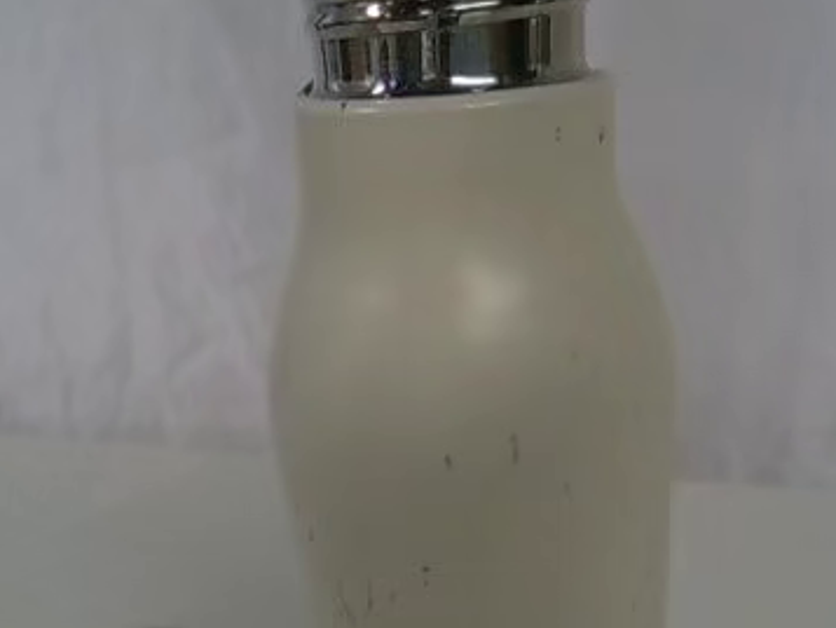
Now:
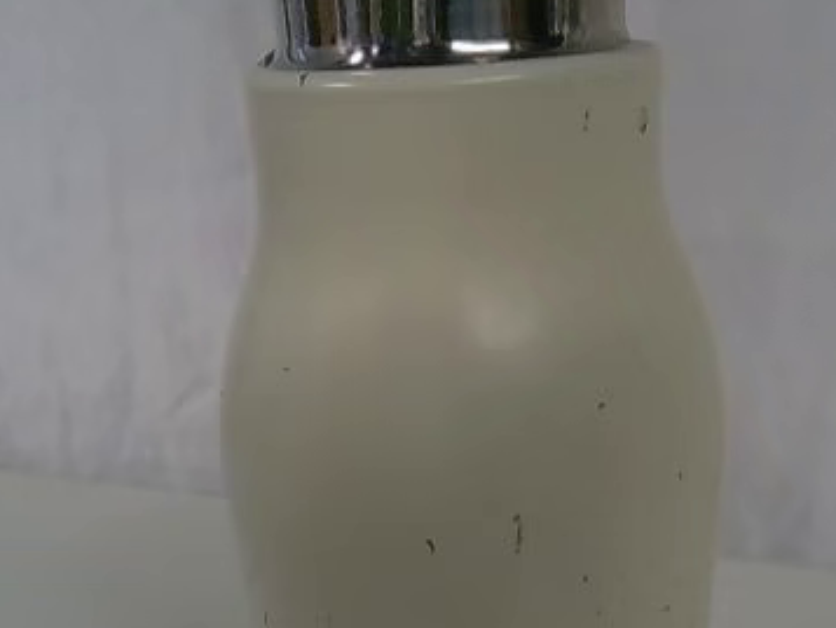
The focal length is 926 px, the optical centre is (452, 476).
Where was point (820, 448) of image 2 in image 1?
[794, 374]
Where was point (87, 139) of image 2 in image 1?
[75, 107]
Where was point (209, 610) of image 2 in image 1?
[215, 551]
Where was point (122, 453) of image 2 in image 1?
[123, 415]
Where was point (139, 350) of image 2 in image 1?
[134, 313]
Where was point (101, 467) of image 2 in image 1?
[103, 430]
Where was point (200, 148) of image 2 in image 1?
[185, 111]
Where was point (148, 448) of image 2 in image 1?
[148, 409]
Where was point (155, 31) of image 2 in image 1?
out of view
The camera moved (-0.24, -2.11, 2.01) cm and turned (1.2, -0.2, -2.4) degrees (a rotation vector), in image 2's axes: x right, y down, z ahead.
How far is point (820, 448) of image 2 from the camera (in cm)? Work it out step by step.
In image 1: (794, 374)
Lens distortion: small
Without the rotation = (794, 374) rotated by (-1.2, 0.2, 2.4) degrees = (801, 408)
Disparity in y = 408 - 448 = -40 px
Pixels from centre = 408 - 476 = -68 px
Depth = (focal length * move down - pixels from centre * move ahead) / disparity = (926 * (-2.11) - (-68) * 2.01) / (-40) = (-1953.86 - (-136.68)) / (-40) = -1817.18 / (-40) = 45.4 cm
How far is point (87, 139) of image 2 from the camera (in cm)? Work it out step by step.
In image 1: (75, 107)
Lens distortion: small
Without the rotation = (75, 107) rotated by (-1.2, 0.2, 2.4) degrees = (97, 115)
Disparity in y = 115 - 139 = -24 px
Pixels from centre = 115 - 476 = -361 px
Depth = (focal length * move down - pixels from centre * move ahead) / disparity = (926 * (-2.11) - (-361) * 2.01) / (-24) = (-1953.86 - (-725.61)) / (-24) = -1228.25 / (-24) = 51.2 cm
